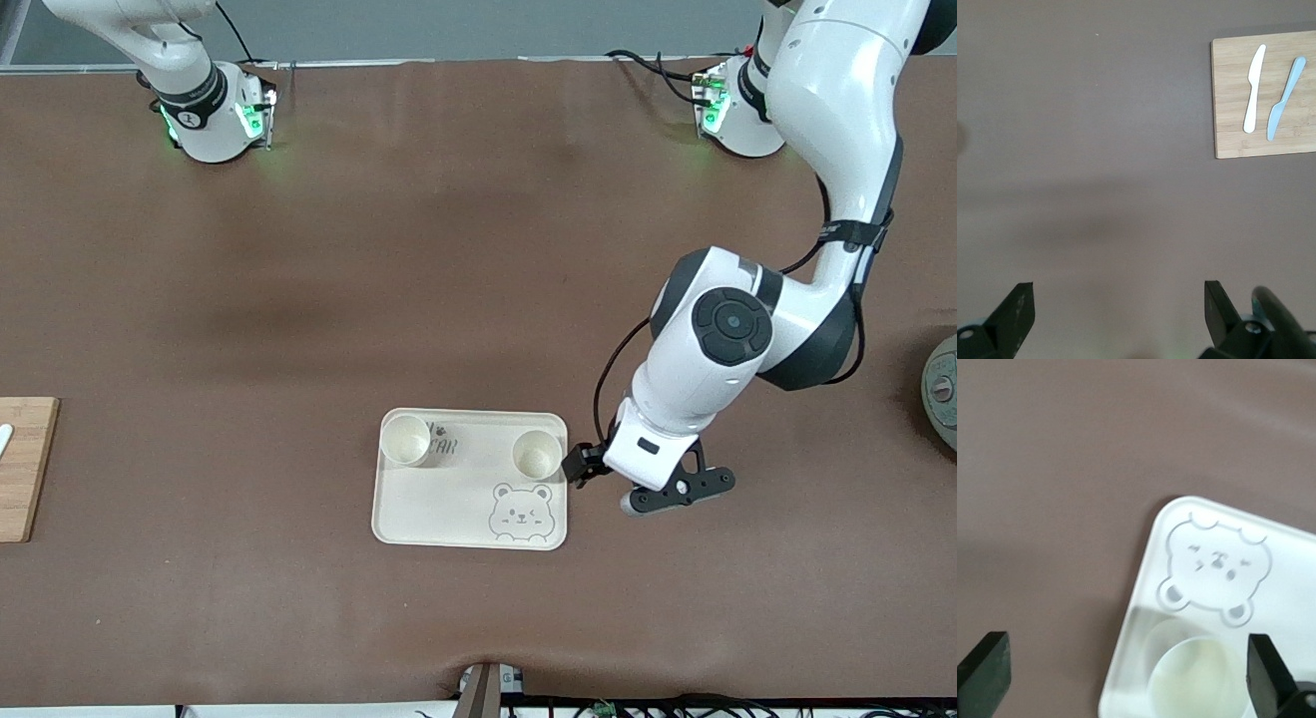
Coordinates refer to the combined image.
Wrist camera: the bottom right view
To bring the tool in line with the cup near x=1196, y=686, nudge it right.
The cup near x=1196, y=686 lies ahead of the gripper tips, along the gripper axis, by 18 cm.
